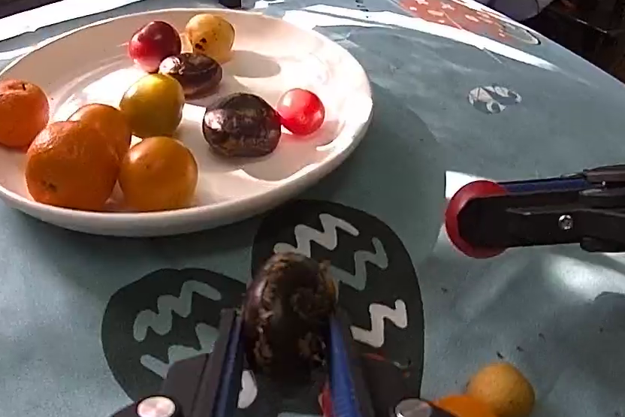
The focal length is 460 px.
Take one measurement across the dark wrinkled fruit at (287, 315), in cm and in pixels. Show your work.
True size ≈ 3.9 cm
Endpoints: (278, 381), (297, 251)
Size in pixels = √((297 − 278)² + (381 − 251)²) = 131 px
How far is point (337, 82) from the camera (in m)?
0.304
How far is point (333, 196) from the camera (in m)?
0.250
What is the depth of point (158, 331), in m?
0.184
